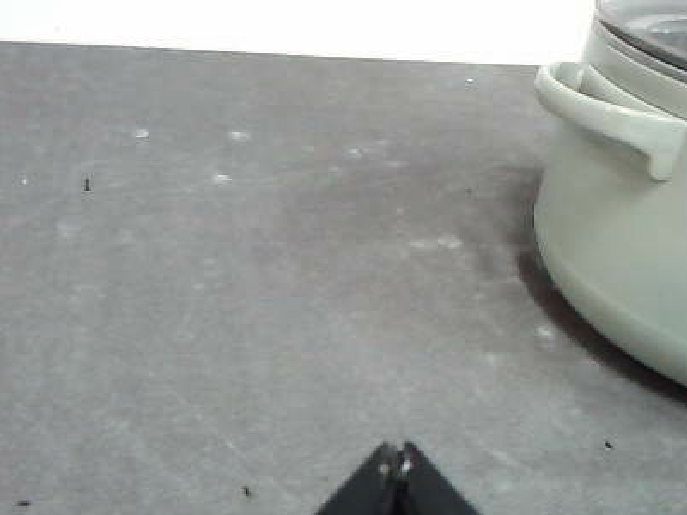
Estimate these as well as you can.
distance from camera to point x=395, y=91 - 677mm
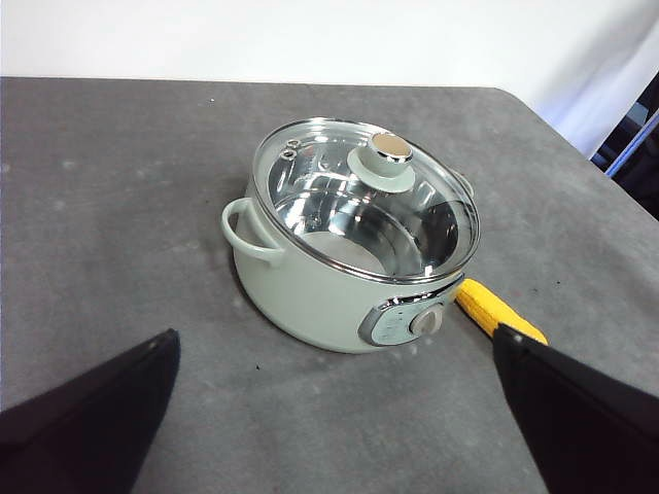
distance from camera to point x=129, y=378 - 103mm
